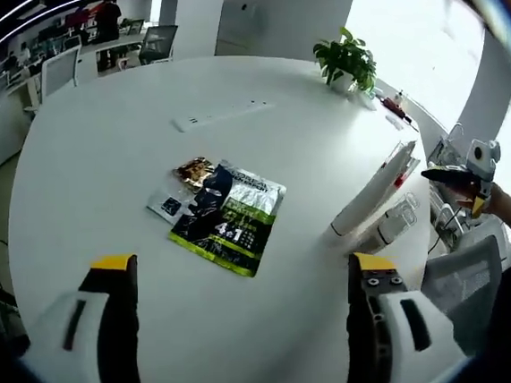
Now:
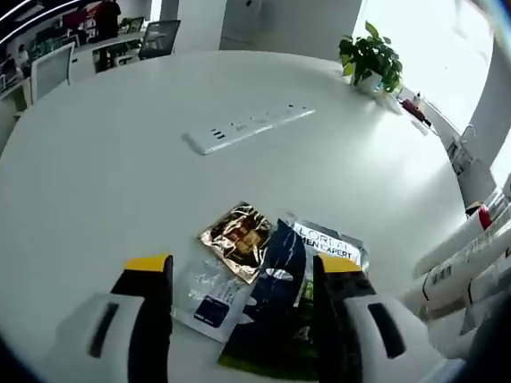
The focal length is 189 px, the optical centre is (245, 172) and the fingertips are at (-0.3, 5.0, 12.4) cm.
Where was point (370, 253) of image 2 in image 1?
[287, 195]
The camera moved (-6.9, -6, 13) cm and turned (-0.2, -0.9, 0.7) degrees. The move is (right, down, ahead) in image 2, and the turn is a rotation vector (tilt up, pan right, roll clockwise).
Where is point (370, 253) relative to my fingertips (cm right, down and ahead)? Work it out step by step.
Match in image 1: (287, 195)
Lens distortion: too large to triangulate
Estimated depth ≈ 16.8 cm
Right of the camera ≈ 14.4 cm
Down from the camera ≈ 9.4 cm
Offset = (right, down, depth) − fingertips = (14.4, 9.4, 16.8) − (-0.3, 5.0, 12.4) = (14.7, 4.4, 4.4) cm
If I closed now, would that point be between the fingertips? no
